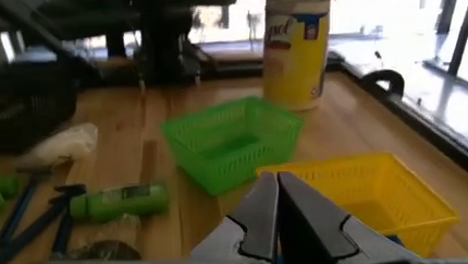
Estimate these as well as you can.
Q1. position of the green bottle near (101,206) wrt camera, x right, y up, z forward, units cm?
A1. (-14.7, -8.4, 35.5)

